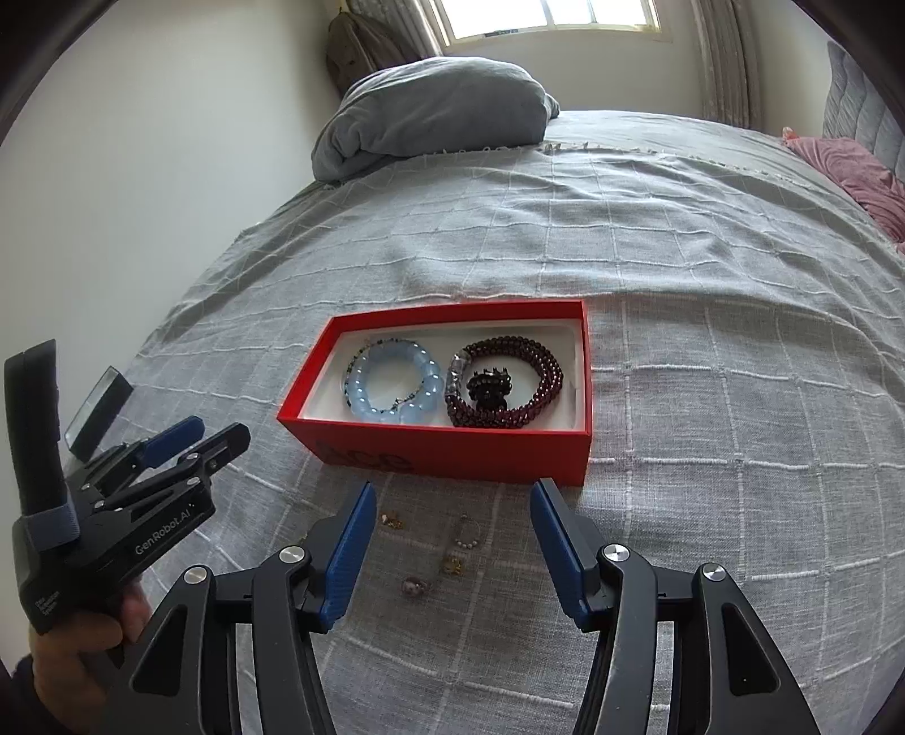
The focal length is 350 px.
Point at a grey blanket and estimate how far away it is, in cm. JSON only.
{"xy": [742, 292], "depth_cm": 20.4}
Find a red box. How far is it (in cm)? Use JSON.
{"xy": [504, 455], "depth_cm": 16.5}
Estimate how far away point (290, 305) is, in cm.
39.6
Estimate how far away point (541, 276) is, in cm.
28.7
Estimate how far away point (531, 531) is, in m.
0.171
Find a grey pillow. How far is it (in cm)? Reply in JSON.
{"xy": [441, 103], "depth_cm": 54.9}
